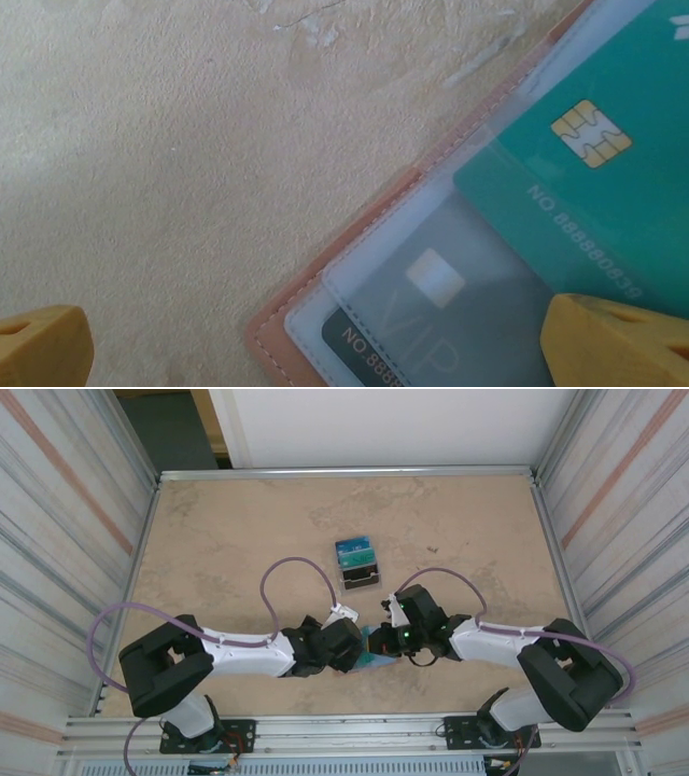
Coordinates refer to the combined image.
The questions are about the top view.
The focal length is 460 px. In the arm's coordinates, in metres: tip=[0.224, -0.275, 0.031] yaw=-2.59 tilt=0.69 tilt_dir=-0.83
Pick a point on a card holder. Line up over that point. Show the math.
Card holder: pixel (270, 334)
Where the gripper would land: (321, 312)
Offset right in the picture: about -0.013 m
Offset up in the picture: about -0.006 m
Picture right, in the arm's axes = (cos(yaw), sin(yaw)) = (cos(-2.59), sin(-2.59)) = (-0.852, -0.524)
Picture up, in the arm's axes = (-sin(yaw), cos(yaw)) = (0.524, -0.852)
Move = offset right * picture right + offset up * picture up = -0.013 * (-0.852, -0.524) + (-0.006) * (0.524, -0.852) = (0.008, 0.012) m
New position = tip + move = (0.224, -0.275) + (0.008, 0.012) = (0.232, -0.263) m
Length of the move = sqrt(0.008^2 + 0.012^2) = 0.014 m
Already lined up (within 0.02 m)? 0.014 < 0.02, so yes
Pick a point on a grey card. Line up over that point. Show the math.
Grey card: pixel (468, 308)
Where the gripper would land: (321, 312)
Offset right in the picture: about 0.032 m
Offset up in the picture: about 0.002 m
Picture right, in the arm's axes = (cos(yaw), sin(yaw)) = (cos(-2.59), sin(-2.59)) = (-0.852, -0.524)
Picture up, in the arm's axes = (-sin(yaw), cos(yaw)) = (0.524, -0.852)
Move = offset right * picture right + offset up * picture up = 0.032 * (-0.852, -0.524) + 0.002 * (0.524, -0.852) = (-0.026, -0.018) m
New position = tip + move = (0.224, -0.275) + (-0.026, -0.018) = (0.198, -0.293) m
Length of the move = sqrt((-0.026)^2 + (-0.018)^2) = 0.032 m
Already lined up (within 0.02 m)? 0.032 >= 0.02, so no
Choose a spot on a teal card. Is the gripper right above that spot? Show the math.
Teal card: pixel (597, 167)
Where the gripper would land: (321, 312)
Offset right in the picture: about 0.056 m
Offset up in the picture: about 0.029 m
Picture right, in the arm's axes = (cos(yaw), sin(yaw)) = (cos(-2.59), sin(-2.59)) = (-0.852, -0.524)
Picture up, in the arm's axes = (-sin(yaw), cos(yaw)) = (0.524, -0.852)
Move = offset right * picture right + offset up * picture up = 0.056 * (-0.852, -0.524) + 0.029 * (0.524, -0.852) = (-0.033, -0.054) m
New position = tip + move = (0.224, -0.275) + (-0.033, -0.054) = (0.191, -0.329) m
Length of the move = sqrt((-0.033)^2 + (-0.054)^2) = 0.063 m
Lined up (within 0.02 m)? 0.063 >= 0.02, so no
